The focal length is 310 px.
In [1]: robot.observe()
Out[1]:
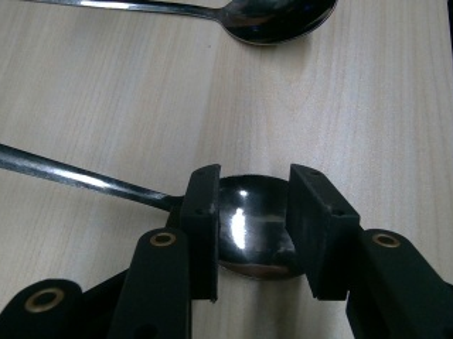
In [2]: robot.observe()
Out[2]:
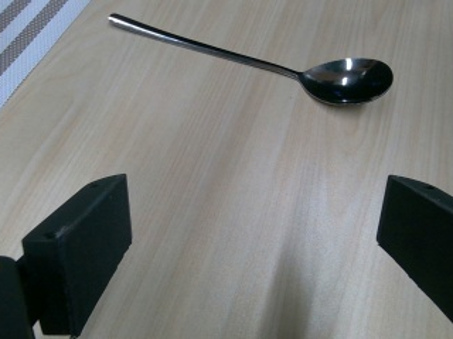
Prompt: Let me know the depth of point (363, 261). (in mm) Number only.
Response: 149

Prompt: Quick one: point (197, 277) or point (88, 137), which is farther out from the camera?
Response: point (88, 137)

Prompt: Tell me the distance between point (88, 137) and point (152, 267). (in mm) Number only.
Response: 82

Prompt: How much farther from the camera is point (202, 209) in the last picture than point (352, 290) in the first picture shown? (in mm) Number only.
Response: 86

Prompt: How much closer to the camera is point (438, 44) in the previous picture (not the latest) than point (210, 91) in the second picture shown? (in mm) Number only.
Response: 49

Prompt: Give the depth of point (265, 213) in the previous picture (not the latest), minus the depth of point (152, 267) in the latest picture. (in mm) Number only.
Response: -46

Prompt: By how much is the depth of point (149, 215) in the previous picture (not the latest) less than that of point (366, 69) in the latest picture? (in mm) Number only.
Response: 64

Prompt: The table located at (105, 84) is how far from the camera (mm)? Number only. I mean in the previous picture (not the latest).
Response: 136

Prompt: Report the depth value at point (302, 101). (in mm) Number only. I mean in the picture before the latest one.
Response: 133

